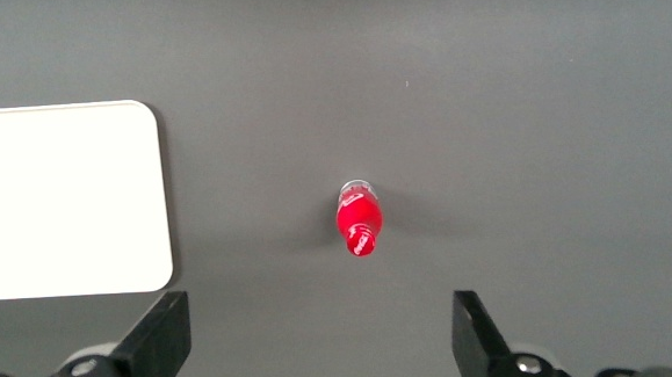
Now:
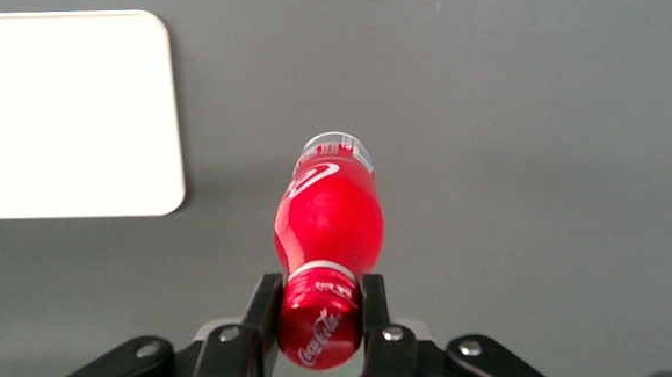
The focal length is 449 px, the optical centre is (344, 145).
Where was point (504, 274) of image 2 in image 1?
hidden
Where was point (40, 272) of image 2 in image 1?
[34, 351]
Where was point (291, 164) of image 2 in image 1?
[276, 236]
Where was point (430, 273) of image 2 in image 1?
[418, 341]
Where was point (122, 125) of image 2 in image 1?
[116, 205]
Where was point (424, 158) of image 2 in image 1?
[404, 226]
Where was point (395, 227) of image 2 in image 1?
[380, 296]
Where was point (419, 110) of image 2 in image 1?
[396, 181]
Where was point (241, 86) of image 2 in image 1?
[227, 164]
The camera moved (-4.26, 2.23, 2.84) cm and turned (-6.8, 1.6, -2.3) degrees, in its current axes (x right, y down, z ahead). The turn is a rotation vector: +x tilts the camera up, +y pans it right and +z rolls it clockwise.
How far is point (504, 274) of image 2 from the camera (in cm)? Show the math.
Match in image 1: hidden, so can't triangulate
Estimated depth ≈ 61.0 cm
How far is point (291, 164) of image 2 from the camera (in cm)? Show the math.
Match in image 1: (276, 236)
Lens distortion: small
Corrected for the turn = (276, 236) rotated by (6.8, -1.6, 2.3) degrees = (262, 179)
Parallax in x = 262 - 291 = -29 px
Pixels from centre = 262 - 344 = -82 px
Depth = (focal length * move right - pixels from centre * move ahead) / parallax = (449 * (-4.26) - (-82) * 2.84) / (-29) = (-1912.74 - (-232.88)) / (-29) = -1679.86 / (-29) = 57.9 cm
